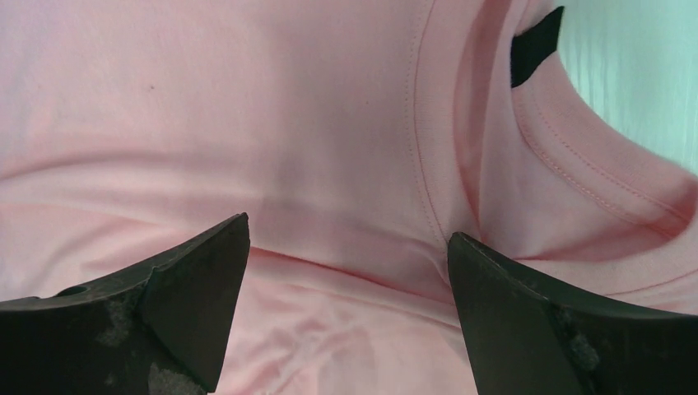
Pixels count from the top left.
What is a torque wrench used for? It is used to tighten a bolt or nut to a chosen amount of torque.
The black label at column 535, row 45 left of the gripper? nope
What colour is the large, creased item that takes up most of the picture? Light pink
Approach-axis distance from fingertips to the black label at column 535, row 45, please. around 33mm
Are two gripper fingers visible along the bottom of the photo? Yes, two are visible.
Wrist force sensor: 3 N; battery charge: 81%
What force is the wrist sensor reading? 3 N
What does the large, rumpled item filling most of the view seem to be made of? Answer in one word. Fabric
